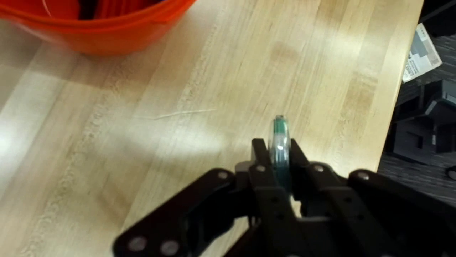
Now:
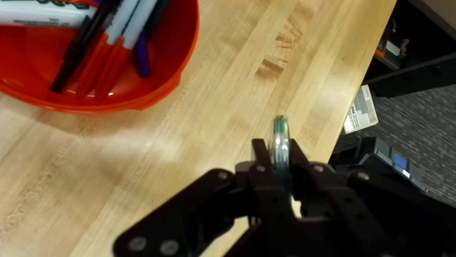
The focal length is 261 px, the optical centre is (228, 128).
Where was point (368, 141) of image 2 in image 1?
[432, 88]
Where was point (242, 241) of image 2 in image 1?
on the gripper
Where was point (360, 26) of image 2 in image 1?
out of view
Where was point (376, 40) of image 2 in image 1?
out of view
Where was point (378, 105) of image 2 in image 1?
[437, 46]
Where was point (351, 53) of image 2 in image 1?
out of view
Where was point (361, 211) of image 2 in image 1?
on the gripper
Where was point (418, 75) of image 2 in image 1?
out of view
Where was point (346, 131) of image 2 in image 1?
[404, 80]
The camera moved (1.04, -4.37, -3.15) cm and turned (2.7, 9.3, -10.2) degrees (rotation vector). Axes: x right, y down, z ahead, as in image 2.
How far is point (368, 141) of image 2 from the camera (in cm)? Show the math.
Same point in image 1: (432, 88)
Lens distortion: small
With the camera's turn undone = (432, 88) rotated by (-2.7, -9.3, 10.2) degrees = (373, 133)
Disparity in y = 133 - 141 = -8 px, too small to triangulate
Depth ≈ 127.5 cm
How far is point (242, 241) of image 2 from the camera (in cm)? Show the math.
Same point in image 1: it moves with the camera, so can't triangulate
Depth ≈ 8.6 cm
